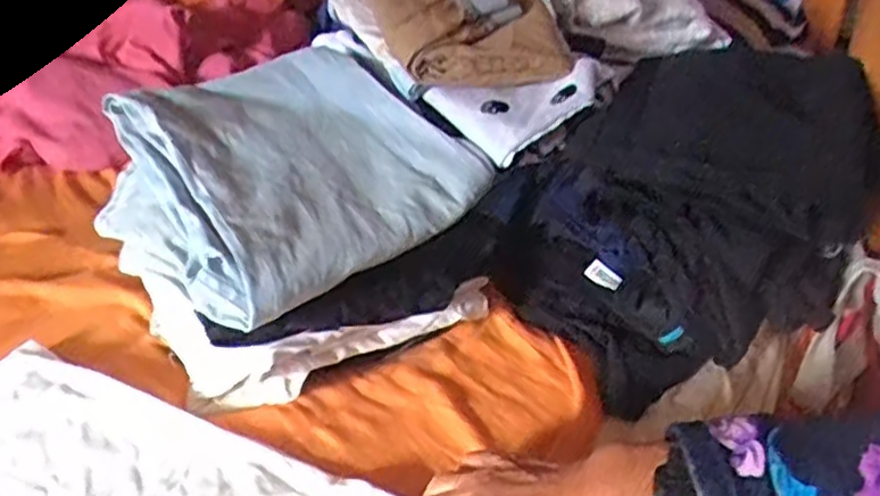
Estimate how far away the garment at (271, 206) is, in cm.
60.8
